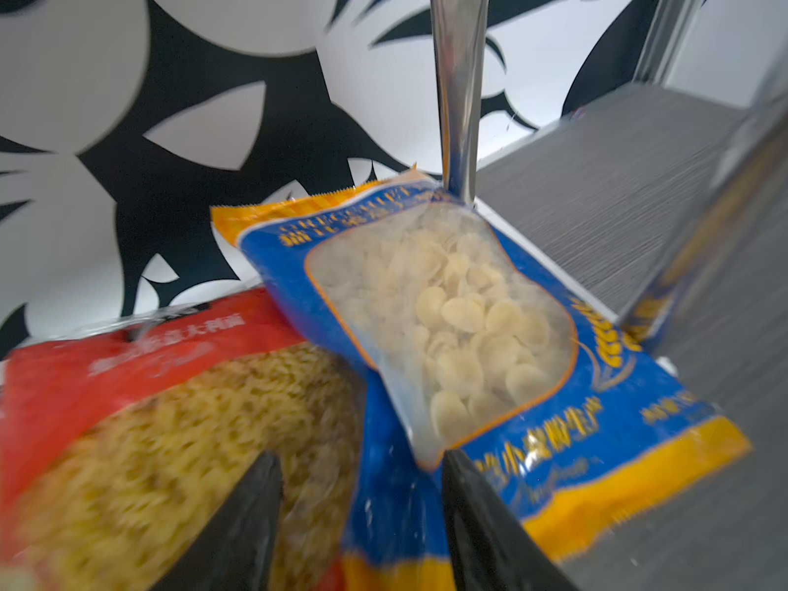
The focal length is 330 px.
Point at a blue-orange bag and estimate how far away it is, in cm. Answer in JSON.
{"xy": [515, 378], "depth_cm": 13.4}
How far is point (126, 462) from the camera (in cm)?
14.3
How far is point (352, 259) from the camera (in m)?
0.183
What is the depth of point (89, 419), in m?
0.147
